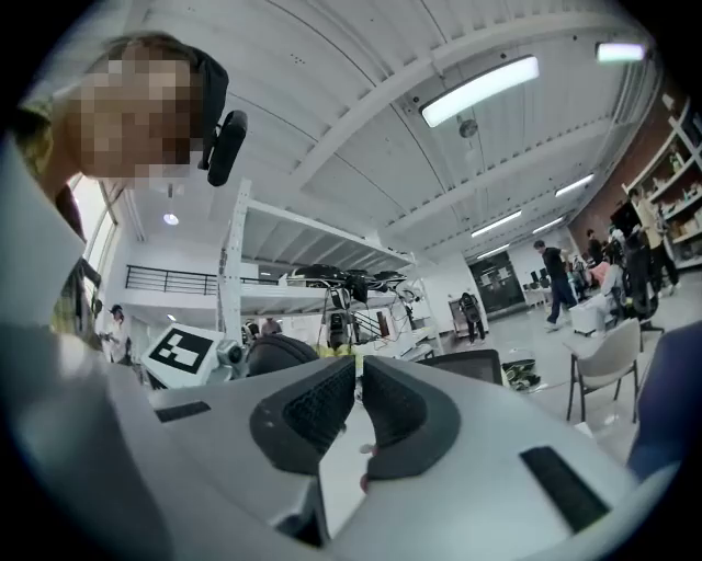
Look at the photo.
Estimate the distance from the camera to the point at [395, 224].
approximately 3.13 m
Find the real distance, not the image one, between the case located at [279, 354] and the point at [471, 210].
approximately 4.14 m
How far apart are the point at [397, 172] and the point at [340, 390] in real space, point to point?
approximately 2.46 m
